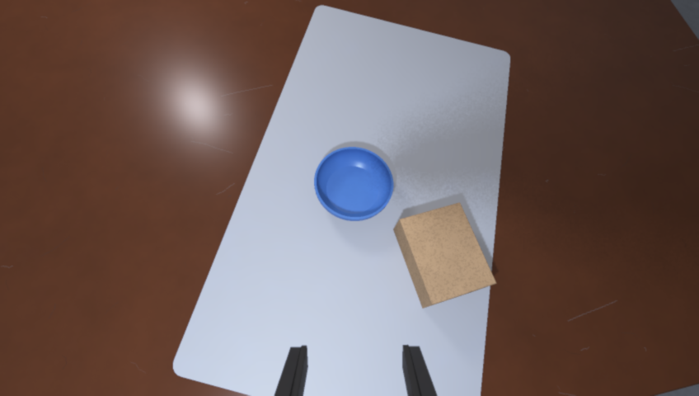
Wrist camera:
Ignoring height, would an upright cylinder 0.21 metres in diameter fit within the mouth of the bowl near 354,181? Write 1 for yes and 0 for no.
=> 0
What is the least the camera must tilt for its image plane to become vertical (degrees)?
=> ~67 degrees
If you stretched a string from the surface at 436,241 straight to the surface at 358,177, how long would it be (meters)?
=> ~0.13 metres
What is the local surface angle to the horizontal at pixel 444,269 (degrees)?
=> ~0 degrees
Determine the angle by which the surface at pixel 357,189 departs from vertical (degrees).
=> ~90 degrees
